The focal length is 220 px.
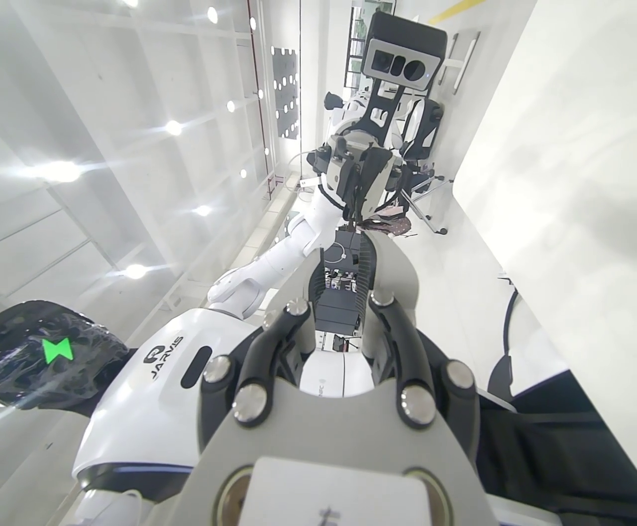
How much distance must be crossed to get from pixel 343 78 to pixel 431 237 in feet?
18.61

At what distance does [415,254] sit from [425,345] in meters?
2.79

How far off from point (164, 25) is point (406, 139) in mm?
4755

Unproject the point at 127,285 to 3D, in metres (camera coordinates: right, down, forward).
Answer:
(-3.989, 0.742, 4.218)

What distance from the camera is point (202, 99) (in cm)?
478.5

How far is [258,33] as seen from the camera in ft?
18.49

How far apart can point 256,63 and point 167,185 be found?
4127 mm

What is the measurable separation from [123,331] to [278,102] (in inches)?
264.97

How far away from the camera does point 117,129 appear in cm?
367.6

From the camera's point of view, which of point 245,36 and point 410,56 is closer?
point 410,56

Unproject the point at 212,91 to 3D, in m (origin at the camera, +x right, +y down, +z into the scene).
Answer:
(-2.791, -3.452, 4.957)

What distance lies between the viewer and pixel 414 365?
0.07 metres

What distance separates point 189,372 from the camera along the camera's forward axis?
1.237 ft

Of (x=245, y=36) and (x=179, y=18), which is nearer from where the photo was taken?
(x=179, y=18)

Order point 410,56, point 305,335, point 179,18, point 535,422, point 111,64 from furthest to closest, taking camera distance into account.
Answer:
point 179,18
point 111,64
point 535,422
point 410,56
point 305,335

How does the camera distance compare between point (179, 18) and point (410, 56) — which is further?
point (179, 18)

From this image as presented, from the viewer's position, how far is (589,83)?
0.30 metres

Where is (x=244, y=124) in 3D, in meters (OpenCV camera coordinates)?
(-2.533, -3.293, 5.987)

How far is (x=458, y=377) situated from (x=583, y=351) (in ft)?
1.07

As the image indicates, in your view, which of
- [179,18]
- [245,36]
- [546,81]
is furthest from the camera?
[245,36]

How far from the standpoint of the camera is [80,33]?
3.07 metres

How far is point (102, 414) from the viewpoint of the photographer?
346 mm

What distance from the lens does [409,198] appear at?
193.3cm
